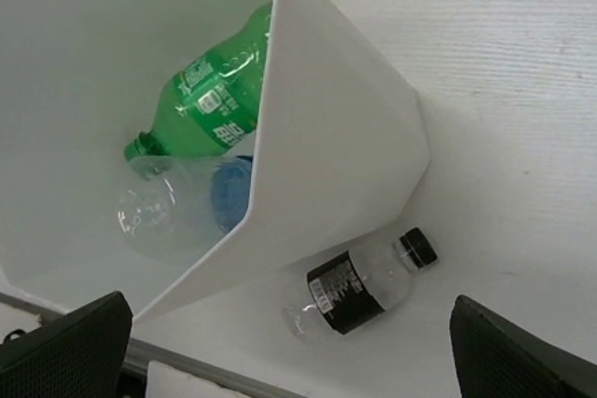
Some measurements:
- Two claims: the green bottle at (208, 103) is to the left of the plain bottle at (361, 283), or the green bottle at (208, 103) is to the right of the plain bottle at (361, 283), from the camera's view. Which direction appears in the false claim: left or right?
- right
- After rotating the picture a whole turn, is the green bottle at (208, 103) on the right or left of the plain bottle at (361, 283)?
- left
